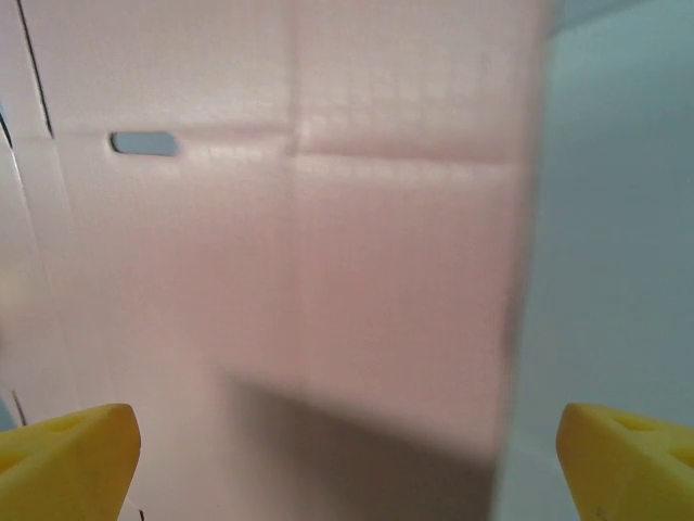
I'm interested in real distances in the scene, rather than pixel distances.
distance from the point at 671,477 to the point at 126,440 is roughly 10.0cm
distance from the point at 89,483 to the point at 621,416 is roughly 10.3cm
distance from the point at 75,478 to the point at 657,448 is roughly 9.9cm
